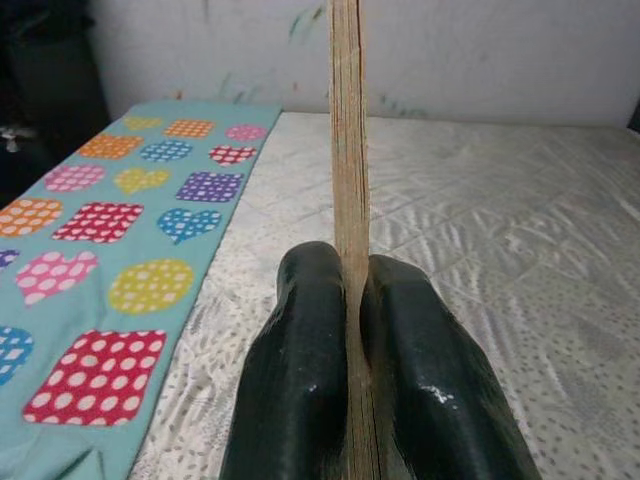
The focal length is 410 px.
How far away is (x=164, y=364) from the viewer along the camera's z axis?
1.770ft

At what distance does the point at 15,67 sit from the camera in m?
1.028

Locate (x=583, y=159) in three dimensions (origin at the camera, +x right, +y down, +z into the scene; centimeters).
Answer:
(74.6, -23.1, 116.7)

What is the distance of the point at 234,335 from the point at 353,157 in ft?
1.731

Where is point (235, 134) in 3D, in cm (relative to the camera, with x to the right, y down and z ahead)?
(-25.9, -30.8, 118.9)

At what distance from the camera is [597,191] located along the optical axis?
1006 mm

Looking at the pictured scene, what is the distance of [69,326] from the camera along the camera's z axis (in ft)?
1.928

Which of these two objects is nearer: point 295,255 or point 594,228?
point 295,255

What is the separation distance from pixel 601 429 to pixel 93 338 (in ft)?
2.190

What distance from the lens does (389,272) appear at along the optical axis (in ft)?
0.270

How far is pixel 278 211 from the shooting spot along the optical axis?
86.9 centimetres

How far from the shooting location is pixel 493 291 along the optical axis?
681 millimetres

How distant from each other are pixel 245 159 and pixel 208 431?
0.741m

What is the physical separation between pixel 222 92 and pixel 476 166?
87.5cm

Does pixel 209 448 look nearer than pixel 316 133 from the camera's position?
Yes

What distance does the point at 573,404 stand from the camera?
510 mm

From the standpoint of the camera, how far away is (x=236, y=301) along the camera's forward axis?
25.33 inches

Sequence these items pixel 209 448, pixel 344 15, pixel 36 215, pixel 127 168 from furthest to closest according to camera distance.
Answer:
pixel 127 168
pixel 36 215
pixel 209 448
pixel 344 15

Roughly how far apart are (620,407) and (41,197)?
1.083 meters

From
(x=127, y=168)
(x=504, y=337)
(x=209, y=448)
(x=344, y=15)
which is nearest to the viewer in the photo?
(x=344, y=15)

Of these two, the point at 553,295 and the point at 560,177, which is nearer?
the point at 553,295

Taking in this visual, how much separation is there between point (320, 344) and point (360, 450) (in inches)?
1.43

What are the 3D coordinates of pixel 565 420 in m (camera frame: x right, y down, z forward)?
(0.292, 0.219, 0.492)
